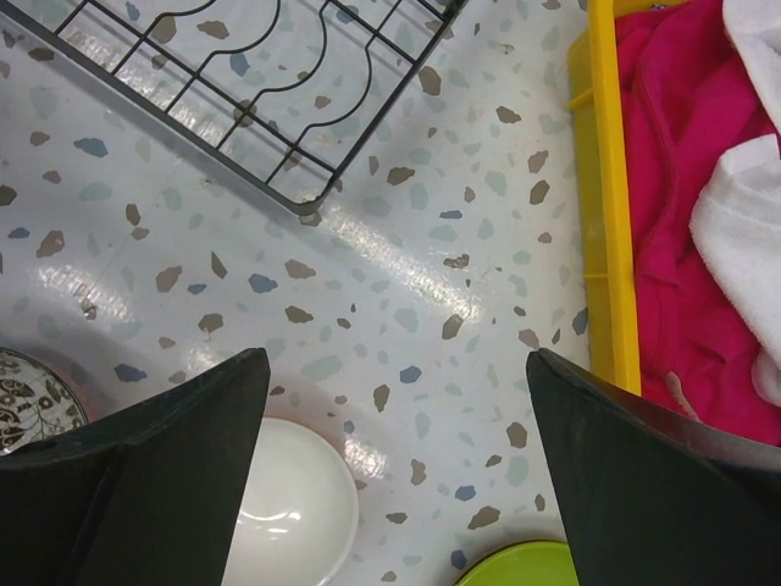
What's the fingertip-to-target distance if the target is the black-white patterned bowl at (39, 408)?
The gap is 269 mm.
Q: lateral offset of the pink cloth at (692, 106) from the end effector's fingertips.
Probably 187 mm right.
how far is the yellow tray at (592, 60) off the gripper centerline, left or right?
From here, 123 mm right.
how far to the white cloth at (736, 216) from the fingertips
Something like 242 mm.
Find: distance between gripper tips and the white bowl at (297, 524).
I estimate 240 mm.
